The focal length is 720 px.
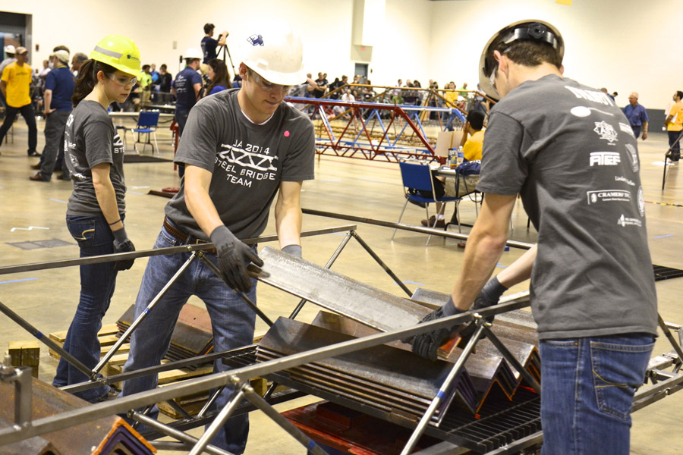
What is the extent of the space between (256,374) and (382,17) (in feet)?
120

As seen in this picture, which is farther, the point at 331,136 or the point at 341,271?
the point at 331,136

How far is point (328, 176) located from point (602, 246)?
11986 mm

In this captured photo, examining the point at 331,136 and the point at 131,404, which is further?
the point at 331,136

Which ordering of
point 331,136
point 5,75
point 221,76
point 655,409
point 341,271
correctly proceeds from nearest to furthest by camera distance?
point 655,409 < point 341,271 < point 221,76 < point 5,75 < point 331,136

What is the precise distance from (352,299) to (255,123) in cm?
82

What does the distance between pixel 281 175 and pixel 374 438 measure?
1.09m

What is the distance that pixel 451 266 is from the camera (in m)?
7.20

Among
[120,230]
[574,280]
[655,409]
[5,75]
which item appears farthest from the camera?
[5,75]

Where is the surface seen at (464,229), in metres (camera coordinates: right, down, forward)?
(1.57, 0.02, 9.12)

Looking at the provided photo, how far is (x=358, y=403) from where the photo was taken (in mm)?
2389

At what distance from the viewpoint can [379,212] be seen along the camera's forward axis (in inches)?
392

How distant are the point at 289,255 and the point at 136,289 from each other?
3.52m

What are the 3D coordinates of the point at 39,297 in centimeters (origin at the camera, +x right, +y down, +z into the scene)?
(-225, 52, 532)

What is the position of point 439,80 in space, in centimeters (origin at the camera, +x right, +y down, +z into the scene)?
(551, -835, 4053)

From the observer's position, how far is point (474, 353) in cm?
265

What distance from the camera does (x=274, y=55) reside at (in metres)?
2.54

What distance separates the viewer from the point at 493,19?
122 feet

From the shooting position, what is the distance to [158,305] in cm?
289

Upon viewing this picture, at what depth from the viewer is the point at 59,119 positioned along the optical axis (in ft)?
34.3

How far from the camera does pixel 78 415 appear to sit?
4.37 feet

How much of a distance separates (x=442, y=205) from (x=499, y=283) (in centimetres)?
648

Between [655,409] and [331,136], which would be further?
[331,136]
